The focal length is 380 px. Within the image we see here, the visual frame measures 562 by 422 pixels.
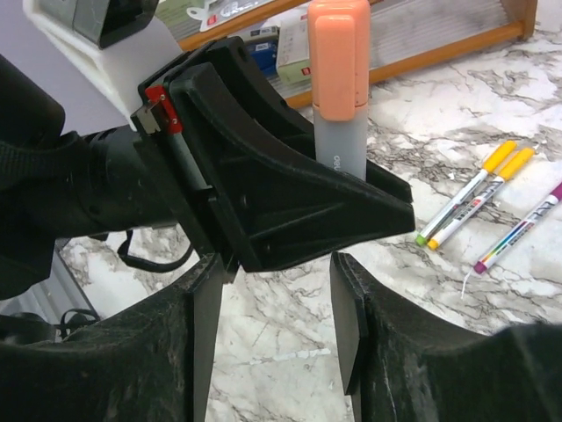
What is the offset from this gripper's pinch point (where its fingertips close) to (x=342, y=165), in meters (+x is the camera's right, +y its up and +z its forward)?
(0.030, 0.040, 0.025)

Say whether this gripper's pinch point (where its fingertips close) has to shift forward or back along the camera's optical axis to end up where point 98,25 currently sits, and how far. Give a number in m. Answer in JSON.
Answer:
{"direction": "back", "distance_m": 0.019}

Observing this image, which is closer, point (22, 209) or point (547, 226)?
point (22, 209)

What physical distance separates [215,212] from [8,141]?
0.093 meters

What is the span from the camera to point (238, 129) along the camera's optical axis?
0.499ft

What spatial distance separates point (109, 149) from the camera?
18.7 cm

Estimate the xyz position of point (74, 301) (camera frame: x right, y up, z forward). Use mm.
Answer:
(-303, -133, 564)

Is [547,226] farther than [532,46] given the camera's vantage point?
No

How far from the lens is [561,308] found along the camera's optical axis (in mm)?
305

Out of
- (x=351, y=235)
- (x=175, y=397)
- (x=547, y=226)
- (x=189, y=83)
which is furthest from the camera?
(x=547, y=226)

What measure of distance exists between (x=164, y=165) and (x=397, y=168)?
13.14 inches

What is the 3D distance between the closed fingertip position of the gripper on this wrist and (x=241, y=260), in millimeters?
43

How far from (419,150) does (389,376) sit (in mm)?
409

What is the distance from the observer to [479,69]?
452 millimetres

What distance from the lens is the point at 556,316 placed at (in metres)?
0.304

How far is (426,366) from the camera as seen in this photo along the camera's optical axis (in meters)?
0.047

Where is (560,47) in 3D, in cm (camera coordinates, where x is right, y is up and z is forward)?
(31.9, 18.7, 41.9)

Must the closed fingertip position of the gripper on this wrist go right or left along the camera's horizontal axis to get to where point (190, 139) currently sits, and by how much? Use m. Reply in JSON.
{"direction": "left", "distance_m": 0.035}

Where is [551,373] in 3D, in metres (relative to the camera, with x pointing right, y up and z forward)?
(0.023, -0.014, 0.031)

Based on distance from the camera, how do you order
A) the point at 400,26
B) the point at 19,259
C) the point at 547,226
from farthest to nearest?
the point at 400,26
the point at 547,226
the point at 19,259

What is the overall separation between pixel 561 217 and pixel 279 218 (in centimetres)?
30.2

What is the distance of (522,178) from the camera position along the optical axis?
1.209ft

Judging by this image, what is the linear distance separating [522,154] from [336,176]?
29.8 cm

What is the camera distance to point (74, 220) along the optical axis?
0.202 m

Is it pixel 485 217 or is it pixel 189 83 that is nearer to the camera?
pixel 189 83

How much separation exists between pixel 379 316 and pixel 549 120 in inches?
16.32

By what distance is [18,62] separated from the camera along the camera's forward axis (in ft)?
1.722
